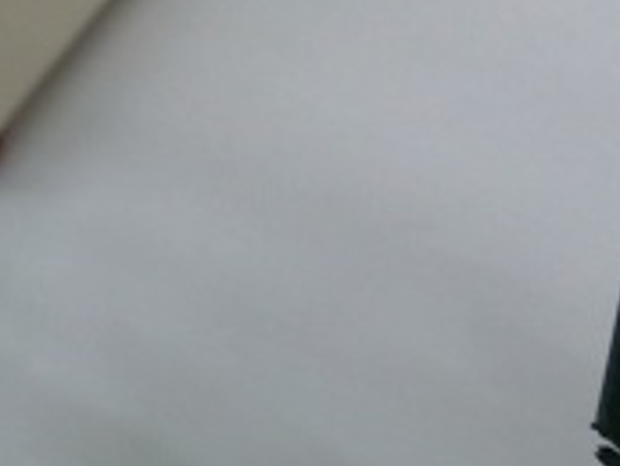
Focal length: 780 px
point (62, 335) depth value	144 millimeters
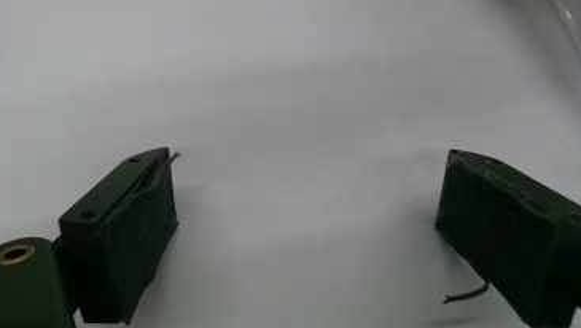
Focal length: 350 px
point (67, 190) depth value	93 millimeters
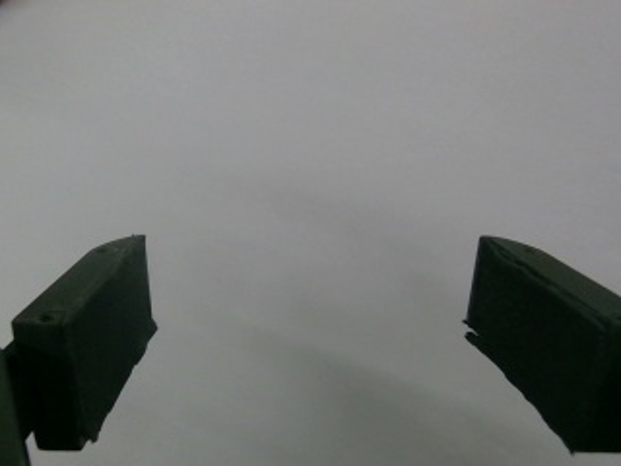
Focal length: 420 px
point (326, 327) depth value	148 millimeters
